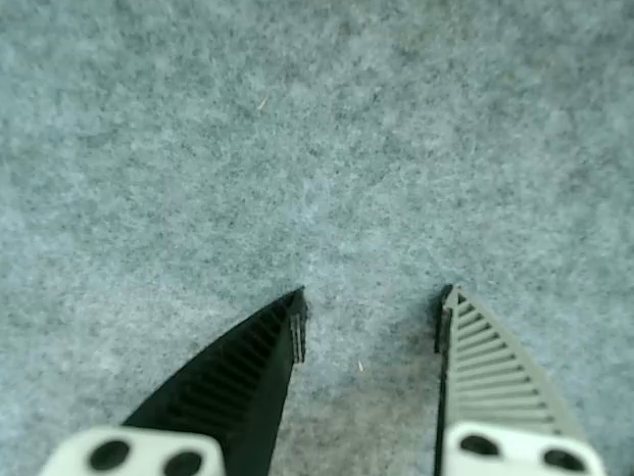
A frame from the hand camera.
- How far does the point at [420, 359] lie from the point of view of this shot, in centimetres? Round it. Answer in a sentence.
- The estimated depth of the point at [420, 359] from the camera is 14 cm.
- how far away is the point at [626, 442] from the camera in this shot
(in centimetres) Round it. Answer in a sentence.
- From the lens, the point at [626, 442] is about 15 cm away.
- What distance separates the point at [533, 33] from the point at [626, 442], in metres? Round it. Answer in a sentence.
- The segment joining the point at [533, 33] and the point at [626, 442] has a length of 0.13 m.
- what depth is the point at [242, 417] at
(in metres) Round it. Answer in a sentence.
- From where the picture was taken, the point at [242, 417] is about 0.09 m away.
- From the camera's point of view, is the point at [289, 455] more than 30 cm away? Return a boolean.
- False
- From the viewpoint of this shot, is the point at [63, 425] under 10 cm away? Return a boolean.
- False
